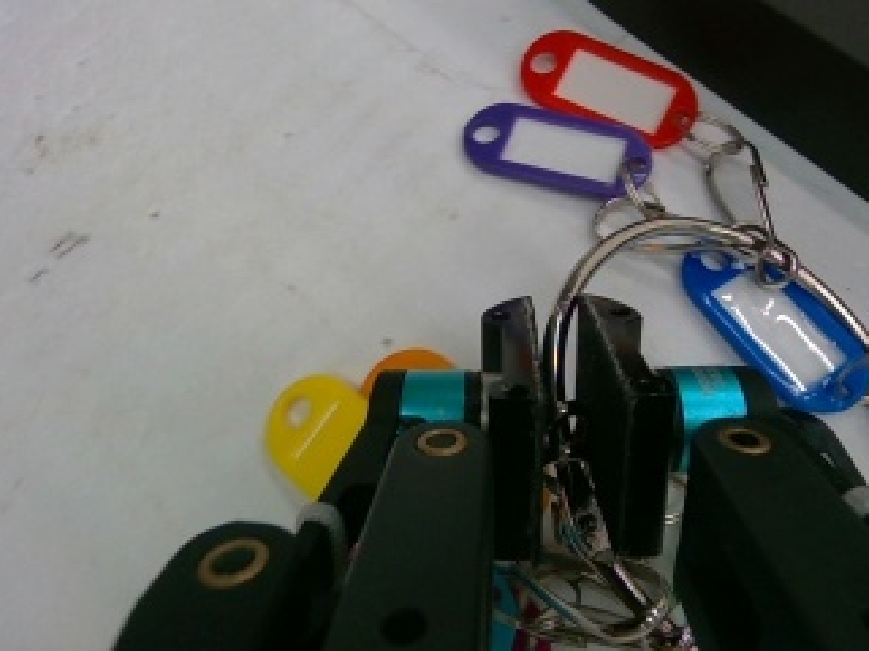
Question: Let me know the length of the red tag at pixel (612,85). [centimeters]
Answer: It's 4.8 cm long.

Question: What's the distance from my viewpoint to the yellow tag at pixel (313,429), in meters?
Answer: Close to 0.121 m.

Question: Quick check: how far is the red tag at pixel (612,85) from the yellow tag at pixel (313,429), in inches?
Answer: Close to 4.4 in.

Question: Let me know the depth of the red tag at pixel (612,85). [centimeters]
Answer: It's 15.4 cm away.

